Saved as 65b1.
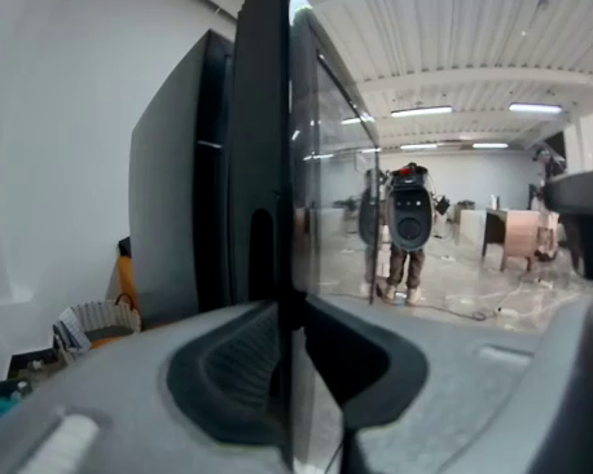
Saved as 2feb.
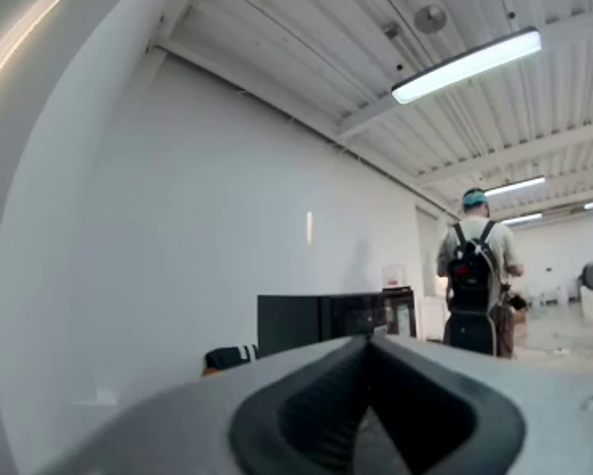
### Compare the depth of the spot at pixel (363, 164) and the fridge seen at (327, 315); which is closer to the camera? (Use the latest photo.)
It looks like the fridge seen at (327, 315) is nearer.

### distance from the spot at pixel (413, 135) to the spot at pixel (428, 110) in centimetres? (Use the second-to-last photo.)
Roughly 213 centimetres in a straight line.

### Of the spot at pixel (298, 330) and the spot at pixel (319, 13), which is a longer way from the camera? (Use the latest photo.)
My answer is the spot at pixel (319, 13).

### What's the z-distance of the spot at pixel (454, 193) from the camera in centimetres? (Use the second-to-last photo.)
Somewhere near 489 centimetres.

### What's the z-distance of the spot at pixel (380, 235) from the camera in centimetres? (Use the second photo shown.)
Roughly 290 centimetres.

